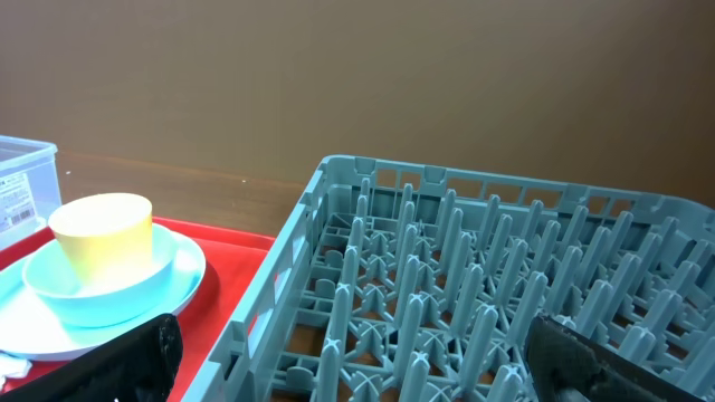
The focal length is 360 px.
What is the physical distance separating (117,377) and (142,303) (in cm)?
28.3

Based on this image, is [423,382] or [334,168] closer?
[423,382]

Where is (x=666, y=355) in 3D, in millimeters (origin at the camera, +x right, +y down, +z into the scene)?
(282, 141, 325)

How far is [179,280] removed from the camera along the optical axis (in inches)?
14.03

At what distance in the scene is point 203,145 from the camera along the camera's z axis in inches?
25.19

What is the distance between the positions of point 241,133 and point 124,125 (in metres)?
0.23

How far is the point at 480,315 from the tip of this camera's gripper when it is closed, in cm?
18.8

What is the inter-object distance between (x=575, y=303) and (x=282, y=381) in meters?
0.30

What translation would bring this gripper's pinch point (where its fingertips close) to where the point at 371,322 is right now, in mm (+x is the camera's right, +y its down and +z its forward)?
(16, 76, 232)

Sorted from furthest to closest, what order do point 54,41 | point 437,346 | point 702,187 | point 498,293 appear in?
point 54,41
point 702,187
point 498,293
point 437,346

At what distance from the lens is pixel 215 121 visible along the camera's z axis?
0.62 metres

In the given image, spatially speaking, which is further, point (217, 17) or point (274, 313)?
point (217, 17)

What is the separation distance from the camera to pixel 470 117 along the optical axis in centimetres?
54.8

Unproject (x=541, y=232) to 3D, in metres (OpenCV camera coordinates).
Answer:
(0.251, 0.044, 0.483)

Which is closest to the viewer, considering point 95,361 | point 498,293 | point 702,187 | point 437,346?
point 95,361

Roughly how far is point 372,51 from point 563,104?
28.7 centimetres

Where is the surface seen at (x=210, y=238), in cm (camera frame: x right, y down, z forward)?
(-18.0, 4.8, 45.3)

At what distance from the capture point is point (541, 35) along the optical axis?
489 millimetres

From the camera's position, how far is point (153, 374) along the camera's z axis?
0.08 m

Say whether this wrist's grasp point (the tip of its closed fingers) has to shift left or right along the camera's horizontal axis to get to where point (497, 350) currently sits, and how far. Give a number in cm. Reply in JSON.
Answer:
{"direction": "right", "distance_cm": 12.1}

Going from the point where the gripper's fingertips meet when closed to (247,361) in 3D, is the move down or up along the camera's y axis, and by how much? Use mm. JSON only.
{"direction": "down", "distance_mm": 64}

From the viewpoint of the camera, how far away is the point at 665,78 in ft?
1.60

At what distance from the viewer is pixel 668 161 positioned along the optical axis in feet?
1.73

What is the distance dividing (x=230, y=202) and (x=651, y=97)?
62.4cm

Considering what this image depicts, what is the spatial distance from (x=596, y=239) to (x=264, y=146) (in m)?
0.50

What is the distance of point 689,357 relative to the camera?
0.32m

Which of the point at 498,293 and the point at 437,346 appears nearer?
the point at 437,346
